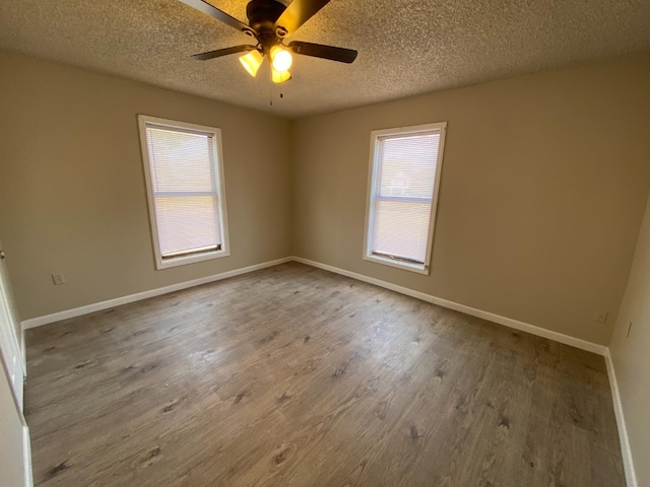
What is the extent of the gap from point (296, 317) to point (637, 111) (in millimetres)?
3267

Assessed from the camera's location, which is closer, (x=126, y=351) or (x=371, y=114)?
(x=126, y=351)

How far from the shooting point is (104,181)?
106 inches

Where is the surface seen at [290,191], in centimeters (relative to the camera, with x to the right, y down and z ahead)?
(-59, -91, 456)

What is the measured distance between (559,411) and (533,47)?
2.48 metres

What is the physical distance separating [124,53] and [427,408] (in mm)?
3462

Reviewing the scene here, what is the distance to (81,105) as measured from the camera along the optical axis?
2465mm

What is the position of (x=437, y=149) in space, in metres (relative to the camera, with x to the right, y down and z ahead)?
(1.25, -1.05, 2.93)

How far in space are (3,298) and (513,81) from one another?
4341mm

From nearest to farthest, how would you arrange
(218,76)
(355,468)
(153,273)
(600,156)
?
(355,468), (600,156), (218,76), (153,273)

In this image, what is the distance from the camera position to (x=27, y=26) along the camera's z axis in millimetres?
1757

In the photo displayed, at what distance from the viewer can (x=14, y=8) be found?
156 cm

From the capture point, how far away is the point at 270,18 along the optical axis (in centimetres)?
145

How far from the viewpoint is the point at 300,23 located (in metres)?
1.38

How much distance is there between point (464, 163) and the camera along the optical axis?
2.76 meters

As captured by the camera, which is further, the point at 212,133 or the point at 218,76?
the point at 212,133

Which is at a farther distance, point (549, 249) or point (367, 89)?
point (367, 89)

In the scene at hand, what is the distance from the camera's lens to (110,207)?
9.05ft

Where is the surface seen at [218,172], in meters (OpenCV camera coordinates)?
(-1.44, -0.95, 3.55)

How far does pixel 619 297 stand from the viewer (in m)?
2.14

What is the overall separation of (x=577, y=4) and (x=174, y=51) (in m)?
2.65

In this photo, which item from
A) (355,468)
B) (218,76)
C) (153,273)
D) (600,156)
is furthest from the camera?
(153,273)

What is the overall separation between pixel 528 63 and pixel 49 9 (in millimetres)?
3337
